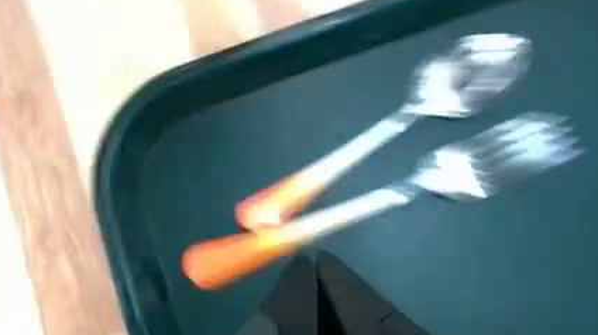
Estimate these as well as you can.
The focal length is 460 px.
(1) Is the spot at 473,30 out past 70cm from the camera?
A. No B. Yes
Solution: A
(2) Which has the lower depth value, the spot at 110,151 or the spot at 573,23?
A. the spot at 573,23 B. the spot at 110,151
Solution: B
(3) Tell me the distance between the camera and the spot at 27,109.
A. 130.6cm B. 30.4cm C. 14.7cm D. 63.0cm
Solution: B
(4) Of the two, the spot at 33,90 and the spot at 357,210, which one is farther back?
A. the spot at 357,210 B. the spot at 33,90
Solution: B
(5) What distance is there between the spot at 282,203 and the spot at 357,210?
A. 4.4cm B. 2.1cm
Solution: A
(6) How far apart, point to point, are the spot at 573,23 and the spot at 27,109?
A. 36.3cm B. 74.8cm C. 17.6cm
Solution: A
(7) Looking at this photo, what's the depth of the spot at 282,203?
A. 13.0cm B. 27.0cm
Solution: B
